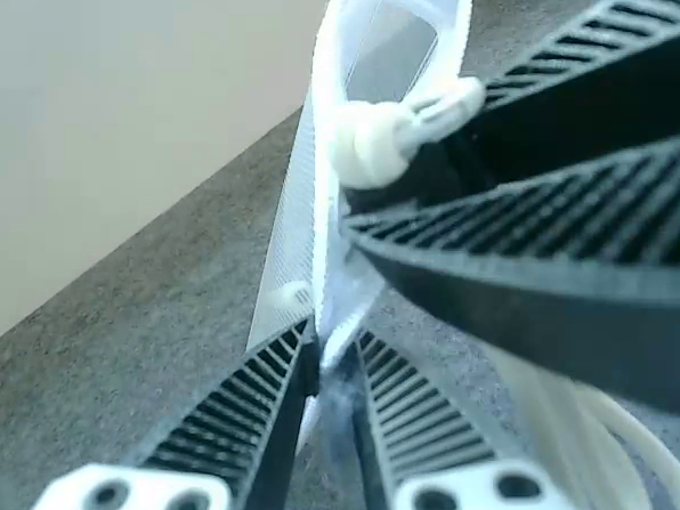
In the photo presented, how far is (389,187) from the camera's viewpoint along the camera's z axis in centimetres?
9.2

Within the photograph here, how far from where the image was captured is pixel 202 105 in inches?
17.99

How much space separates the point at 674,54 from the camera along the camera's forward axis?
0.068m

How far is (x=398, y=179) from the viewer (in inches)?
3.62

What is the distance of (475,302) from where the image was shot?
67 mm

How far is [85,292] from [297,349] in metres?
0.376

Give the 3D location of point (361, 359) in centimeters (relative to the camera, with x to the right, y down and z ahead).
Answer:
(0.5, 2.3, 11.2)

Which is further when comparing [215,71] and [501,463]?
[215,71]

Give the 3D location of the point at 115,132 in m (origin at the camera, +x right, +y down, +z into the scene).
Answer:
(-0.184, -0.100, 0.423)

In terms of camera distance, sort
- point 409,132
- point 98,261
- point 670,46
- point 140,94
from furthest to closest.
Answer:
point 98,261
point 140,94
point 409,132
point 670,46

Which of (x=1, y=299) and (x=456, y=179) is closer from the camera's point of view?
(x=456, y=179)

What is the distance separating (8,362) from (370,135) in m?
0.426

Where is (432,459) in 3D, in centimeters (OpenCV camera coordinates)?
(1.5, 3.2, 8.2)

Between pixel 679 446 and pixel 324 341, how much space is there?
171 mm

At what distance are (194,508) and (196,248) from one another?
14.21 inches

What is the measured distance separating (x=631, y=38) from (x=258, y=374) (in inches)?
3.45

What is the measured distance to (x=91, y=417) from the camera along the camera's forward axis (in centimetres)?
33.1

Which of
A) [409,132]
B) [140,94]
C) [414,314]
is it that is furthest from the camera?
[140,94]

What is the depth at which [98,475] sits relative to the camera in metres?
0.076

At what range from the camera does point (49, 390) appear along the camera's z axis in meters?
0.364

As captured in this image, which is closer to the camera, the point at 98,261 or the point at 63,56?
the point at 63,56

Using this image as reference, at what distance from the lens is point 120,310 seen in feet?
1.304

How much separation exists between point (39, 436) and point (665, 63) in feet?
1.268
